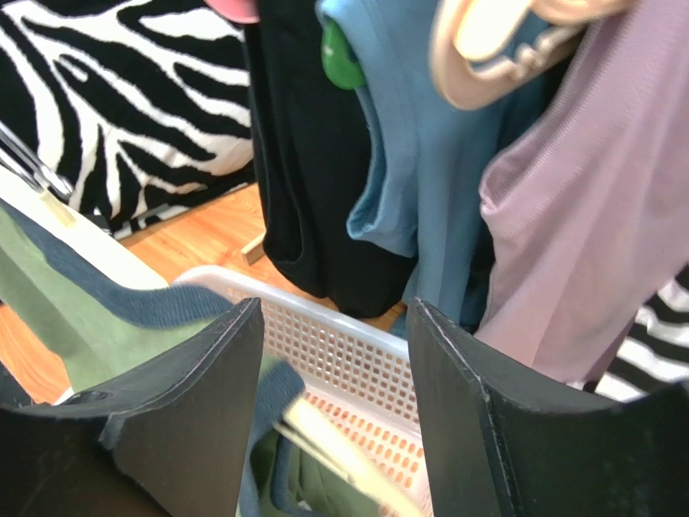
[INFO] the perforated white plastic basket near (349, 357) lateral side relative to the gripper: Right.
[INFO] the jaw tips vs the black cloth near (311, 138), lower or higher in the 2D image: Lower.
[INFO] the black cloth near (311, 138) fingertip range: 20.9 centimetres.
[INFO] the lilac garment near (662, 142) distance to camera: 24.8 centimetres.
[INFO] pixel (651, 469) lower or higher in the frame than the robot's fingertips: Lower.
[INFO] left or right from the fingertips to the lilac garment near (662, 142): Right.
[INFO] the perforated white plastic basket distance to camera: 48.5 centimetres.
